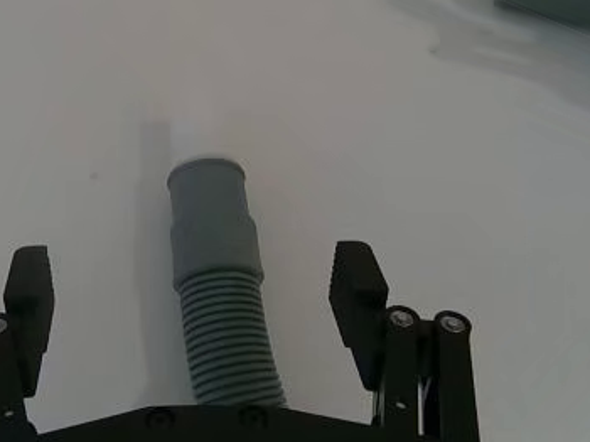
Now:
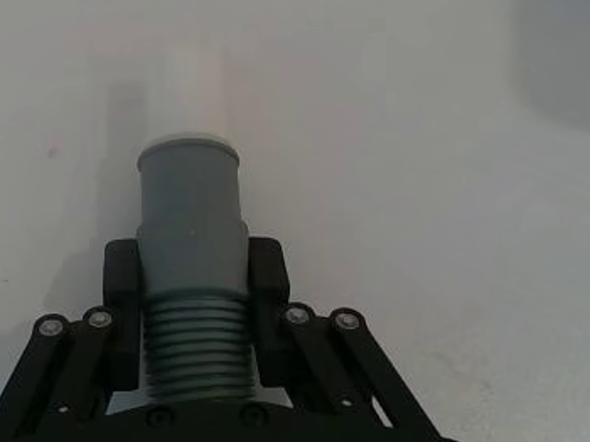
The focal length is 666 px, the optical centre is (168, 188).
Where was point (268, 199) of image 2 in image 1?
[267, 210]
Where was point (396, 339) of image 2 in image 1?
hidden
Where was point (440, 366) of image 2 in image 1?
hidden
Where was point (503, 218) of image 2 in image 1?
[452, 224]
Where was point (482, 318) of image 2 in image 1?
[436, 298]
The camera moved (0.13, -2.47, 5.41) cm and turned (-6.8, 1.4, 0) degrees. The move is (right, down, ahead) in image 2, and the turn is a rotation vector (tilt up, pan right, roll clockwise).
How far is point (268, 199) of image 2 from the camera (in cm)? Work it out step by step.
Match in image 1: (267, 210)
Lens distortion: small
Corrected for the turn = (267, 210) rotated by (6.8, -1.4, 0) degrees = (251, 131)
Parallax in y = 131 - 199 = -68 px
Pixels from centre = 131 - 188 = -57 px
Depth = (focal length * move down - pixels from centre * move ahead) / parallax = (666 * (-2.47) - (-57) * 5.41) / (-68) = (-1645.02 - (-308.37)) / (-68) = -1336.65 / (-68) = 19.7 cm
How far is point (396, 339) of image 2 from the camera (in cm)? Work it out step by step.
Match in image 1: hidden, so can't triangulate
Depth ≈ 17.5 cm
